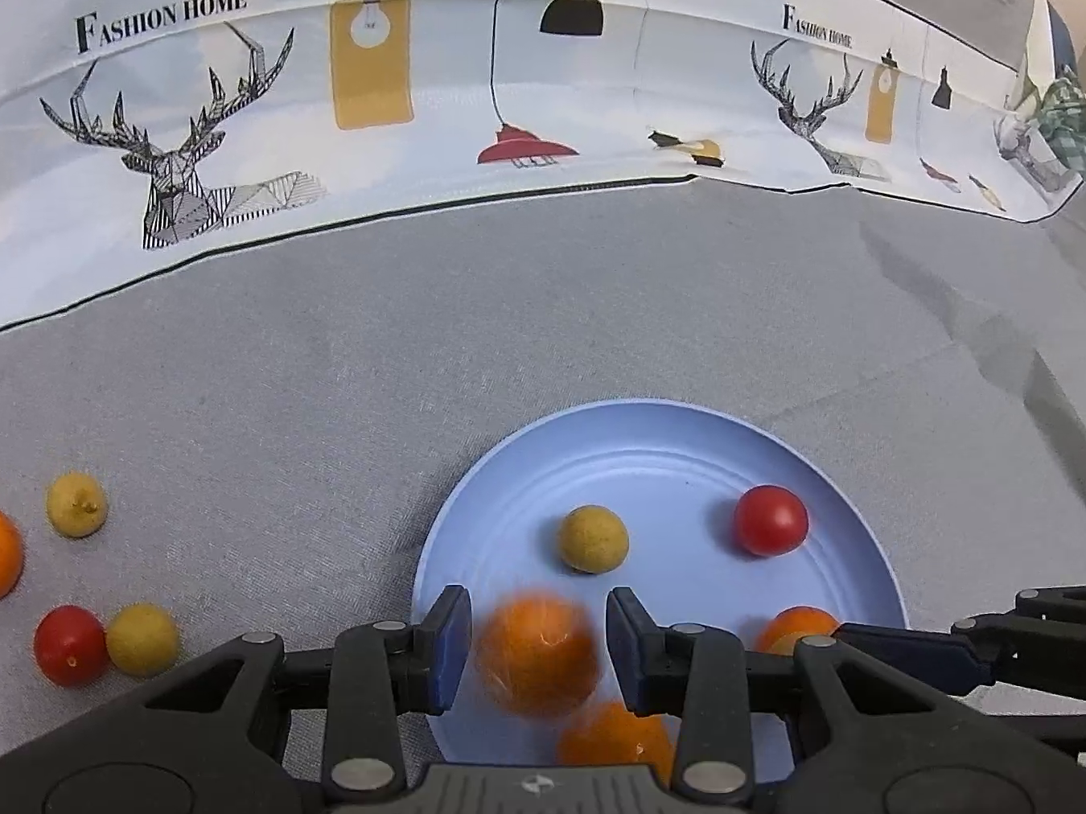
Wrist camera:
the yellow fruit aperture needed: 0.027 metres
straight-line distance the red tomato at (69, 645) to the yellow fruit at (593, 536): 0.199 metres
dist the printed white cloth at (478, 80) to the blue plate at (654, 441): 0.350 metres
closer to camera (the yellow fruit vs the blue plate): The yellow fruit
